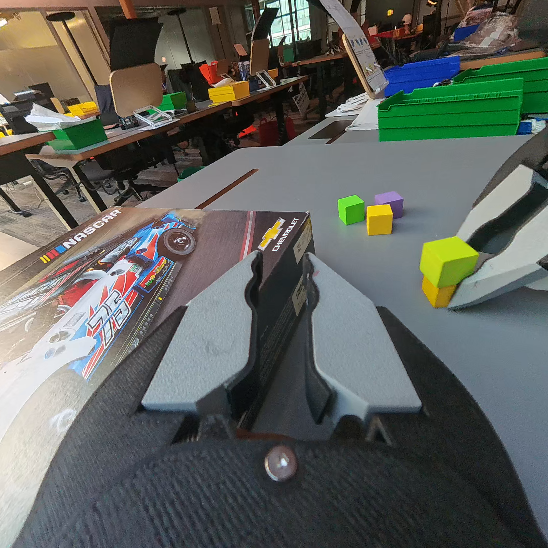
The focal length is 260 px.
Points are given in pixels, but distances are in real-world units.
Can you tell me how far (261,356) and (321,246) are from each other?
17.7 centimetres

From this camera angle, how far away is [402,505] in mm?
43

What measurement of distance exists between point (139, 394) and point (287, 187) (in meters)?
0.44

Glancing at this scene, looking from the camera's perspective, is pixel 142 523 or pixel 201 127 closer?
pixel 142 523

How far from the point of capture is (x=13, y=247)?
2.50m

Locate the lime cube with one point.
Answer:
(448, 259)

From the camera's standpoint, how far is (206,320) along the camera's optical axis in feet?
0.29

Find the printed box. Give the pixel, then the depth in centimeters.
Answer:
(140, 271), 21.3 centimeters

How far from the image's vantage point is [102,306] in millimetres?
188

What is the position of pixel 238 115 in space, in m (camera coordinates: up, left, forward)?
(1.381, 0.308, 2.326)

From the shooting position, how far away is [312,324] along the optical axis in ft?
0.28

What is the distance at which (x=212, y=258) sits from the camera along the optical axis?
0.670ft

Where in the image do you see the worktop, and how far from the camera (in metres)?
(479, 389), 0.157 metres

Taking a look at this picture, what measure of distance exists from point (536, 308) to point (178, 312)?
0.821ft

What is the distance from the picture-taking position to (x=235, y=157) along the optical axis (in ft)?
2.26

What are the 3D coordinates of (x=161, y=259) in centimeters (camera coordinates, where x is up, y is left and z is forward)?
(1.2, 9.2, 21.9)

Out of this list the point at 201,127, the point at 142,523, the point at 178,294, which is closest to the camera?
the point at 142,523

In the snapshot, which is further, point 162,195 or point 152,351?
point 162,195

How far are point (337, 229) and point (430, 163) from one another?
0.24 metres

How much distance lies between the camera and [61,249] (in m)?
0.27
